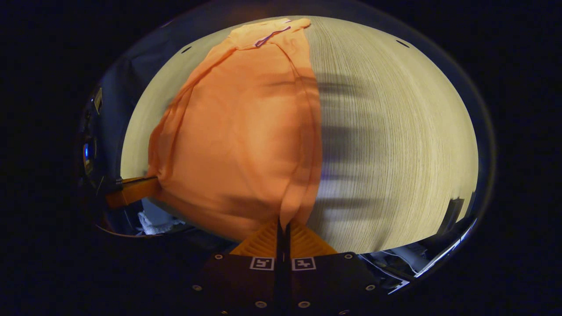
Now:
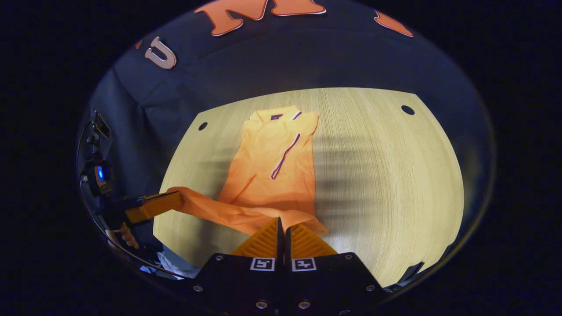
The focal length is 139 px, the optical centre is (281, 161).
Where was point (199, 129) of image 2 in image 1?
[179, 54]
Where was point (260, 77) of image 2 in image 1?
[250, 3]
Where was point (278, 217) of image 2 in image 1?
moved
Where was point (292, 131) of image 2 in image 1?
[279, 26]
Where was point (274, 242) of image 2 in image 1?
on the gripper
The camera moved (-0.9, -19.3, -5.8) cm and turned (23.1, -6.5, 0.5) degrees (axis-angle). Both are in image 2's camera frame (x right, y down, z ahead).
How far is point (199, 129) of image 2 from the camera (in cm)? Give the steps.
Same point in image 1: (179, 54)
Lens distortion: too large to triangulate
Depth: about 58.3 cm
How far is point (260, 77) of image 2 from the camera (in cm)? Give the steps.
Same point in image 1: (250, 3)
Lens distortion: too large to triangulate
Depth: about 45.0 cm
